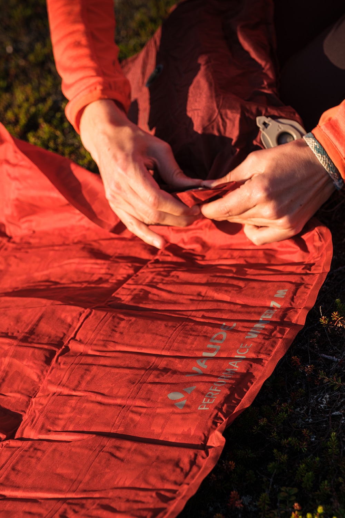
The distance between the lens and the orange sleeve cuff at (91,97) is 762 millimeters.
